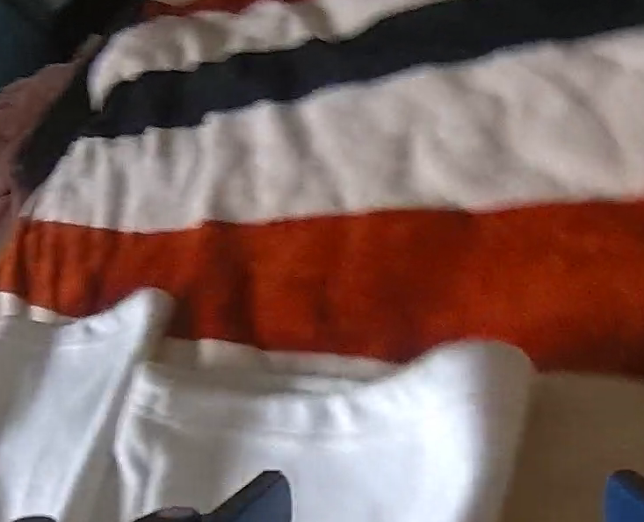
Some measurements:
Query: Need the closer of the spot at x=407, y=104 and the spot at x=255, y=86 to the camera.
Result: The spot at x=407, y=104
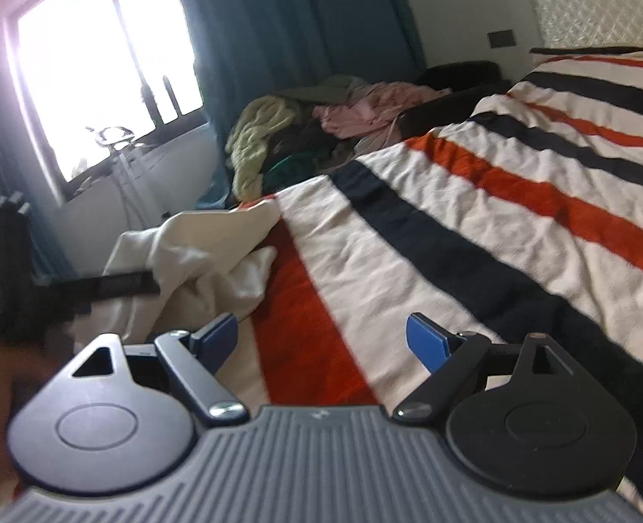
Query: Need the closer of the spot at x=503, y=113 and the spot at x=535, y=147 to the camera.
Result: The spot at x=535, y=147
